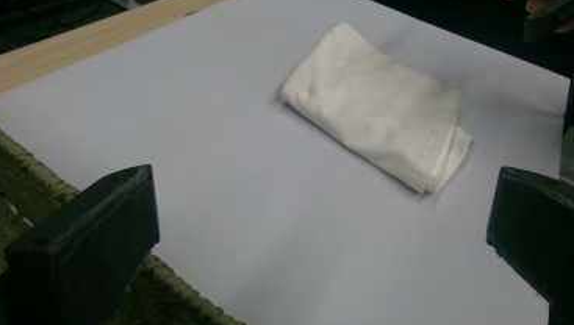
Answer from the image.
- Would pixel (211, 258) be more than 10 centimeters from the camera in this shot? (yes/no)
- Yes.
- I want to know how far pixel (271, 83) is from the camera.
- That's 40.0 centimeters.
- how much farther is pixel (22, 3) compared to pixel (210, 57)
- Close to 126.7 centimeters.
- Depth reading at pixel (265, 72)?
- I'd estimate 41.4 centimeters.
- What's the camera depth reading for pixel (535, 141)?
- Close to 39.6 centimeters.
